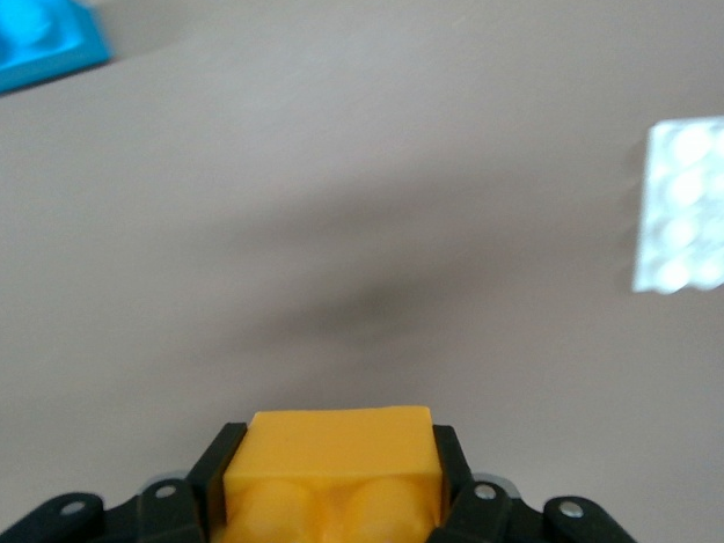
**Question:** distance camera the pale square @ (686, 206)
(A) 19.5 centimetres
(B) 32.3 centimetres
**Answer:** (B)

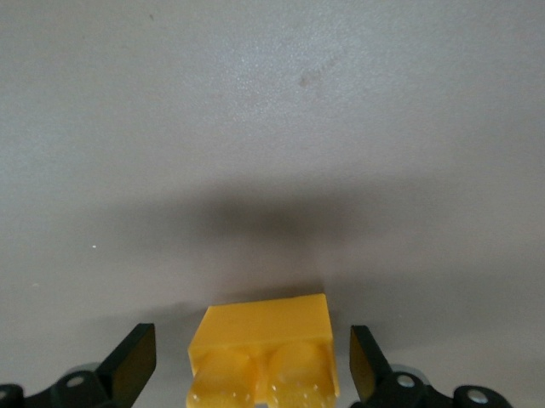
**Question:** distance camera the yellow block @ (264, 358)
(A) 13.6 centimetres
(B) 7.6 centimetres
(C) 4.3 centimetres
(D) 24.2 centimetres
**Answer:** (A)

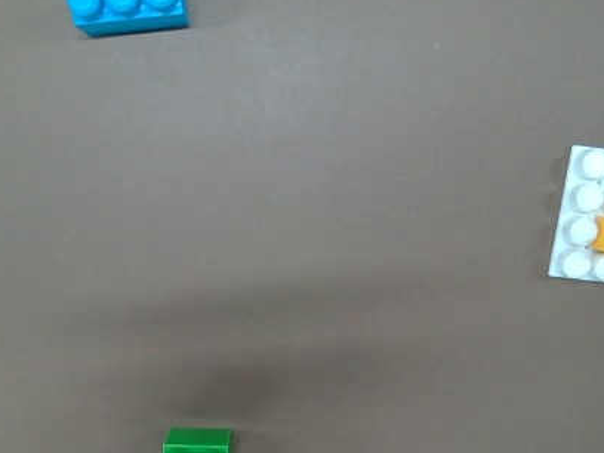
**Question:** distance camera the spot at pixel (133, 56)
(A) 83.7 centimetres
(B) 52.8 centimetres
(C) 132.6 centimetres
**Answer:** (B)

